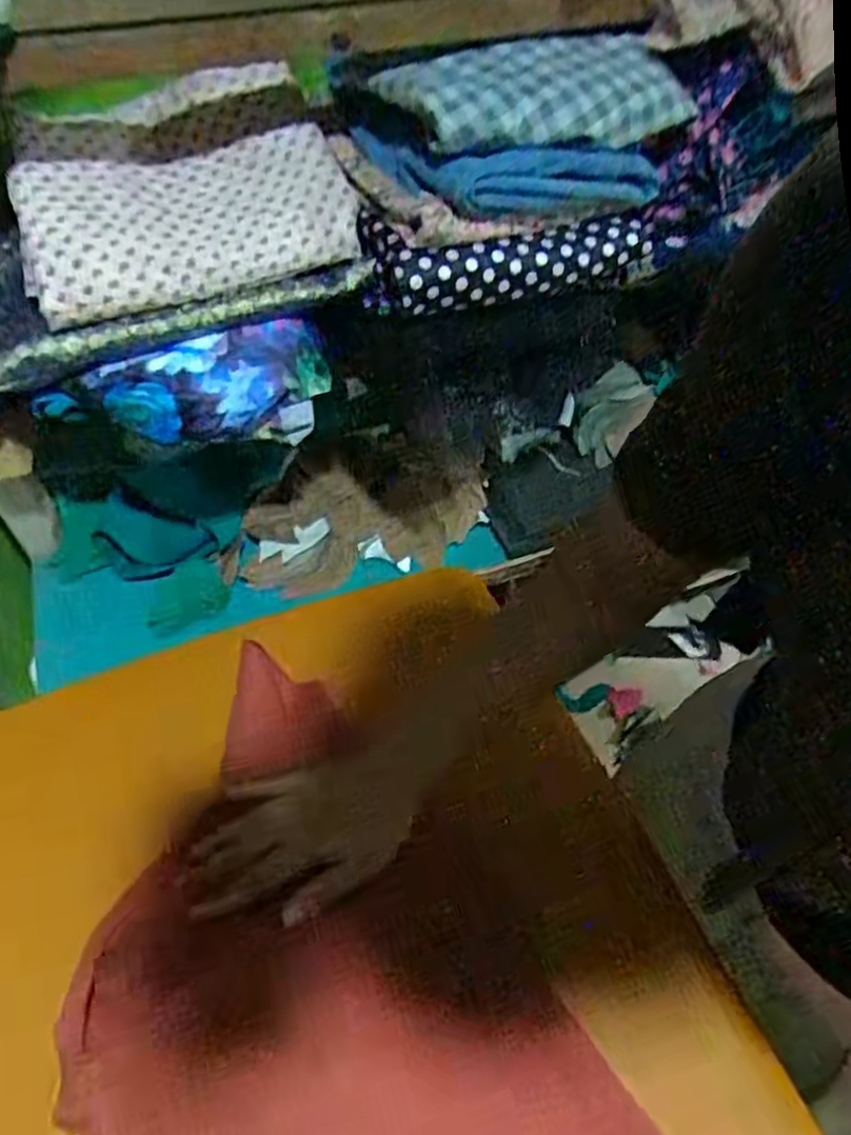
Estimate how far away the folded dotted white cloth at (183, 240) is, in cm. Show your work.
Edges: (22, 254), (357, 195)
Real size ≈ 26.4 cm
Size in pixels = √((357 − 22)² + (254 − 195)²) = 340 px
Focal length ≈ 740 px
Distance from the camera = focal length × real size ÷ size in pixels = 740 × 26.4 ÷ 340 = 57.5 cm
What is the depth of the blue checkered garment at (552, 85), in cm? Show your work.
Edges: (372, 93), (679, 81)
Real size ≈ 23.4 cm
Size in pixels = √((679 − 372)² + (93 − 81)²) = 307 px
Distance from the camera = focal length × real size ÷ size in pixels = 740 × 23.4 ÷ 307 = 56.4 cm
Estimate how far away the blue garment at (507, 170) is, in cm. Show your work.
Edges: (357, 148), (659, 176)
Real size ≈ 24.8 cm
Size in pixels = √((659 − 357)² + (176 − 148)²) = 303 px
Distance from the camera = focal length × real size ÷ size in pixels = 740 × 24.8 ÷ 303 = 60.6 cm
